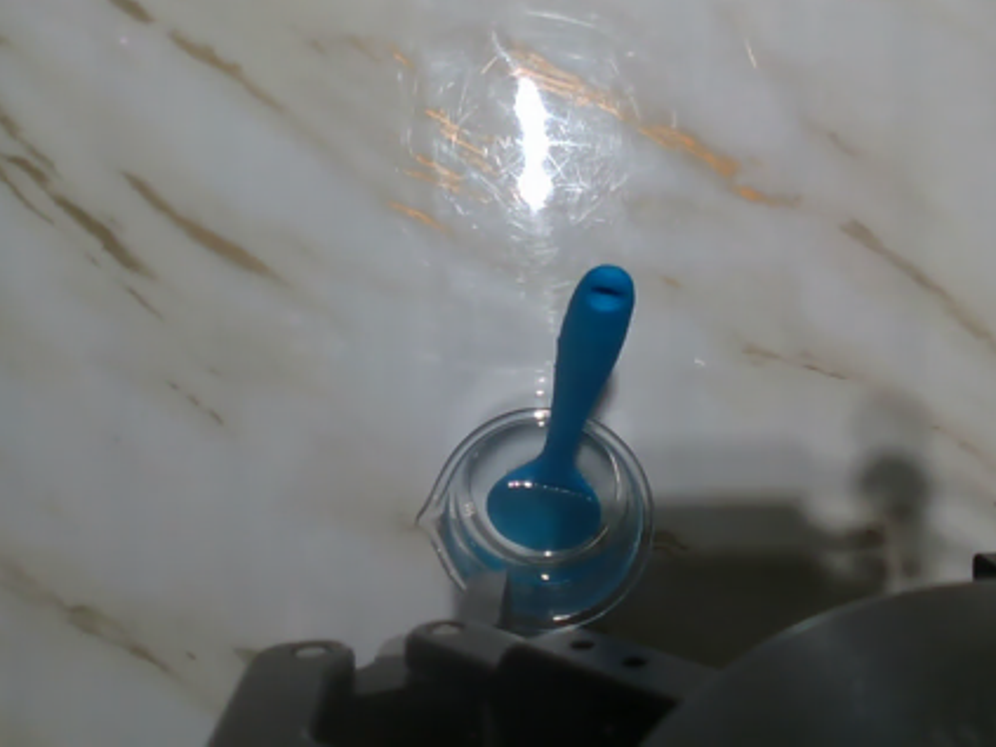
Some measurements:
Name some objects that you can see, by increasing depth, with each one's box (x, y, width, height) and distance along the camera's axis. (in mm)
1. blue spoon: [487, 264, 146, 287], 399 mm
2. clear glass beaker: [417, 408, 235, 224], 406 mm

